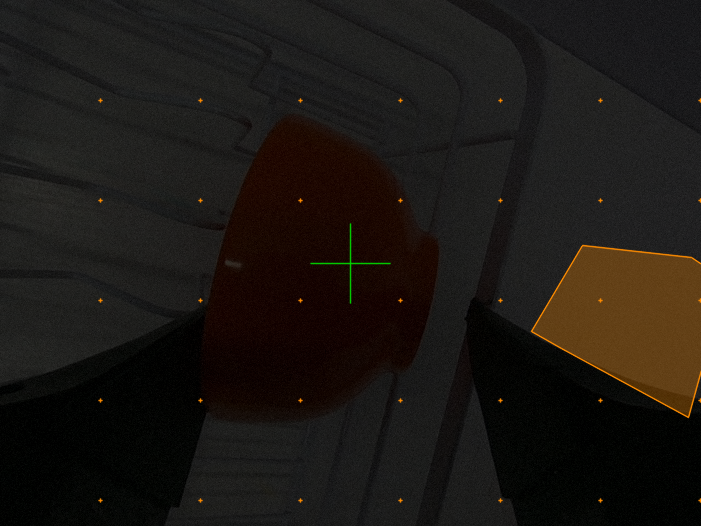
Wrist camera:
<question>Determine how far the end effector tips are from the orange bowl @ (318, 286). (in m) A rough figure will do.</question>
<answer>0.04</answer>
